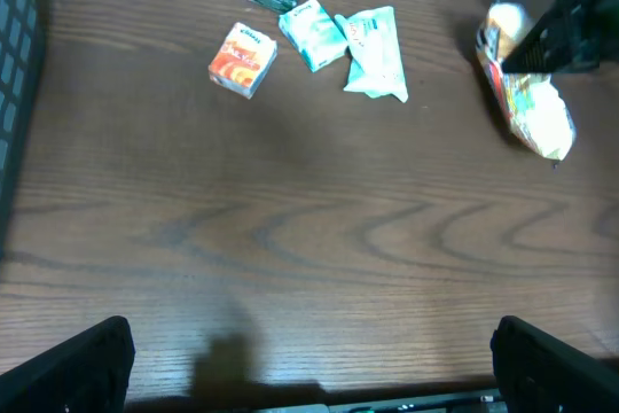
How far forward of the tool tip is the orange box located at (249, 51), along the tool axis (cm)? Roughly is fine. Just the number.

39

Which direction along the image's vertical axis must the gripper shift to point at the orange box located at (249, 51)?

up

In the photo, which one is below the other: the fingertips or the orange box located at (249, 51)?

the fingertips

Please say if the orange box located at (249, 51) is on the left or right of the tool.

left

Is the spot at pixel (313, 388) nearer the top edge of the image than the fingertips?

no

